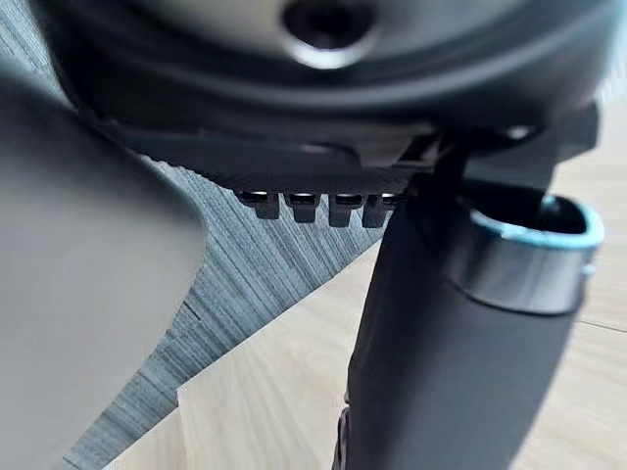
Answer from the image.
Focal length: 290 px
Prompt: In three-dimensional space, how far apart are the spot at (42,434) and the spot at (163,392)? (Unit: centimetres) Format: JSON
Response: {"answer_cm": 57.5}

Prompt: How far back from the lens is the spot at (163,392)? (Unit: centimetres) Format: JSON
Response: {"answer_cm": 56.1}

Prompt: How far from the camera would you say the spot at (62,368) is? (Unit: centimetres) Format: JSON
Response: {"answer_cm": 8.0}

Prompt: Say the depth of the spot at (252,141). (Unit: centimetres) Format: JSON
Response: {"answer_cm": 5.2}

